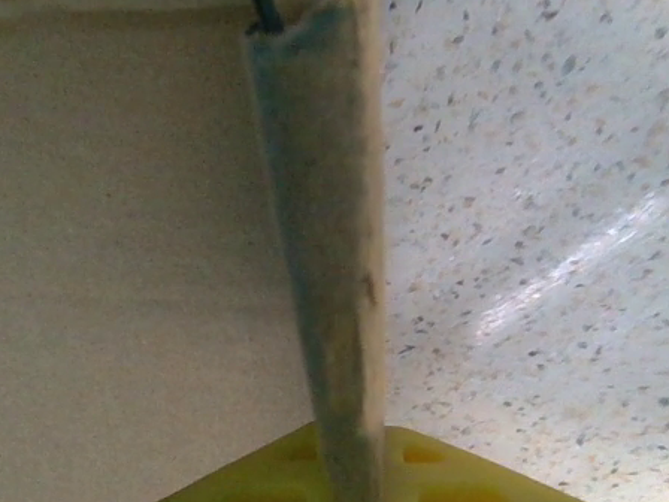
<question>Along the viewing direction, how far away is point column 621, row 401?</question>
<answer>About 17.8 cm</answer>
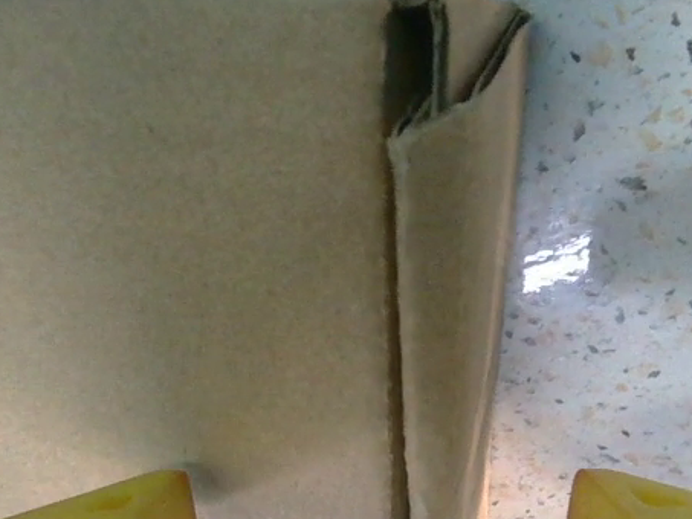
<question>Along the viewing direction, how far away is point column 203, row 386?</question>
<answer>About 9.9 cm</answer>
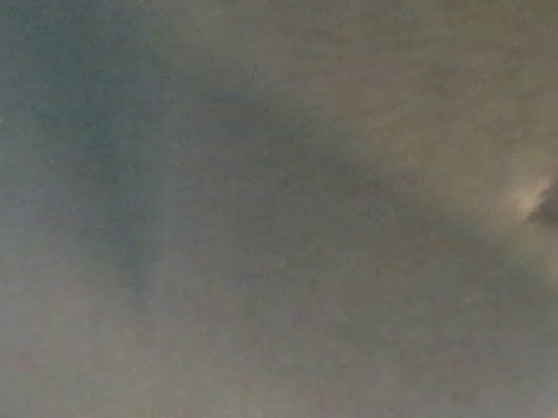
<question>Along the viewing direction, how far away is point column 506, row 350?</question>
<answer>About 8.1 cm</answer>
